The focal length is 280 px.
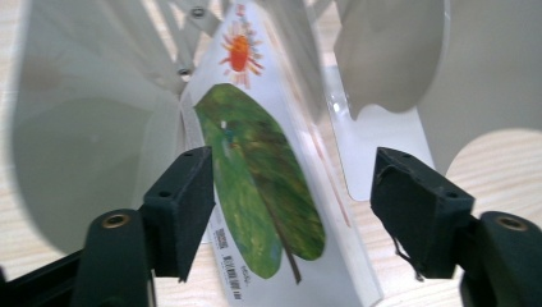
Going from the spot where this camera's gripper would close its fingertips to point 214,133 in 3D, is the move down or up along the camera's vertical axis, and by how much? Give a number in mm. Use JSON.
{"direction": "up", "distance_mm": 21}

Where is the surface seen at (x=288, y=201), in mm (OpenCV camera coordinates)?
(8, 22, 128)

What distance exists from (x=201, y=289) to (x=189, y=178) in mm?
177

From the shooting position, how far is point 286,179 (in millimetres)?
129

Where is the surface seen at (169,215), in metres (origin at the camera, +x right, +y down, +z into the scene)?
(-0.025, 0.015, 0.069)

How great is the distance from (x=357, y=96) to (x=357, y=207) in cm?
9.5

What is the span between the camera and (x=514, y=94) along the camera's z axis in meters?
0.169

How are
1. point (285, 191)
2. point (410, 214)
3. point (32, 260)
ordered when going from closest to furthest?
point (410, 214) < point (285, 191) < point (32, 260)

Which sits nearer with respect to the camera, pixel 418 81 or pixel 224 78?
pixel 418 81

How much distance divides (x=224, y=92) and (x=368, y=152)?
14.7 cm

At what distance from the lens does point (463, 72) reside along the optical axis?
20.2cm

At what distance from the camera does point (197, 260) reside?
0.227 meters

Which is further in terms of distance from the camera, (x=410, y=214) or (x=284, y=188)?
(x=284, y=188)

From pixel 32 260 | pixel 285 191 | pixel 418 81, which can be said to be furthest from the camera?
pixel 32 260

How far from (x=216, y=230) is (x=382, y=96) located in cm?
14.6

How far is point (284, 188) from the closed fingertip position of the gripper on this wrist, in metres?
0.019

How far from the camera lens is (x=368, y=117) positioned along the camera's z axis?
263mm

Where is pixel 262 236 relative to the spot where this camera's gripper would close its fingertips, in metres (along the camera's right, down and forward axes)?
(-0.014, 0.035, 0.030)

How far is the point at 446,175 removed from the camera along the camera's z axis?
0.252 meters

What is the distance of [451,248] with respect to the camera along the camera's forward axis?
0.072m

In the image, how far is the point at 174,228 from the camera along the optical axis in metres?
0.070

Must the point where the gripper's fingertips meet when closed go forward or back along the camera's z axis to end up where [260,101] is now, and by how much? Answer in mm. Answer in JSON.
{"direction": "forward", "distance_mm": 34}

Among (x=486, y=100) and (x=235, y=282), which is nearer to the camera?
(x=235, y=282)

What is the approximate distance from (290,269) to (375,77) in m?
0.141

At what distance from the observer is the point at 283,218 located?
131 millimetres

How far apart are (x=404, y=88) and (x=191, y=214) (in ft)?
0.485

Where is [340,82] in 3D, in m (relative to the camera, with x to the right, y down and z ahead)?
(0.068, -0.070, 0.272)
